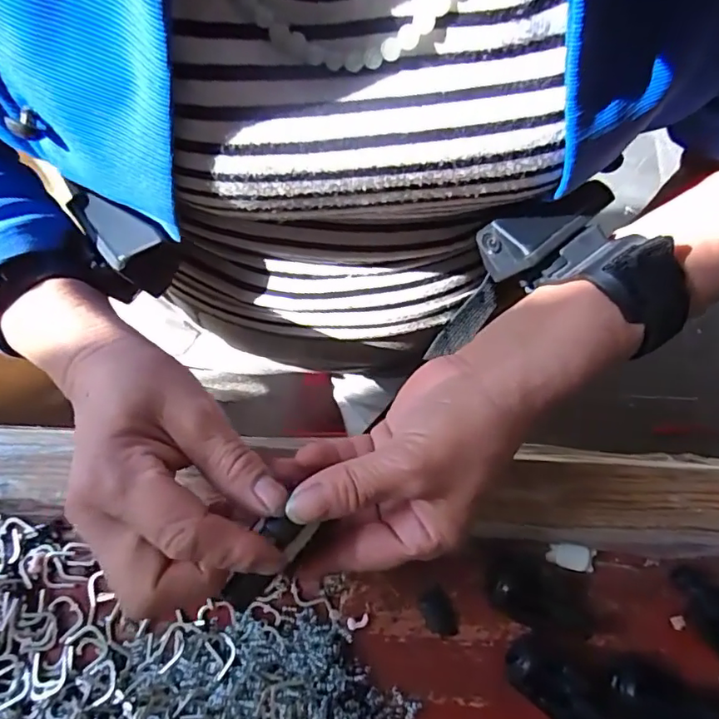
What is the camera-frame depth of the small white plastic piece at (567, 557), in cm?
28.4
